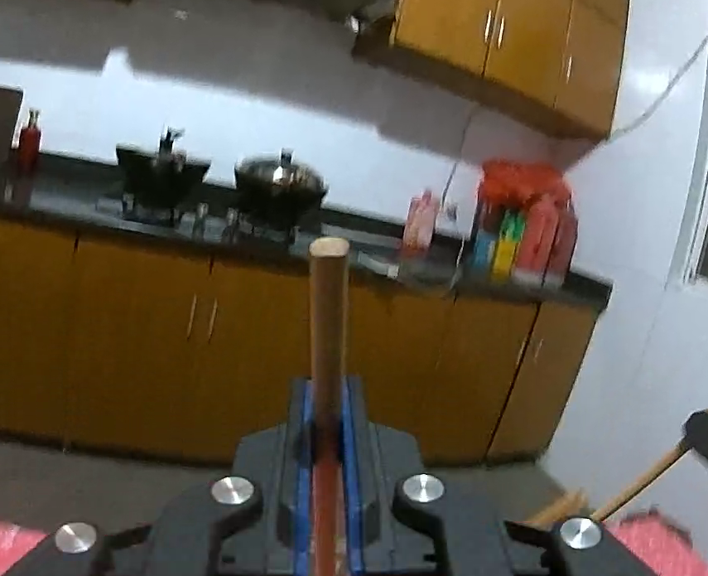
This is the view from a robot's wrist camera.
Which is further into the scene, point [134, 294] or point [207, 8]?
point [207, 8]
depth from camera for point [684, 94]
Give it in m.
1.64
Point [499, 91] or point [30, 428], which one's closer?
point [30, 428]
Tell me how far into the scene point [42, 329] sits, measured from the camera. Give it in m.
1.22
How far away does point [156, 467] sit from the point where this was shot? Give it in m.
1.47
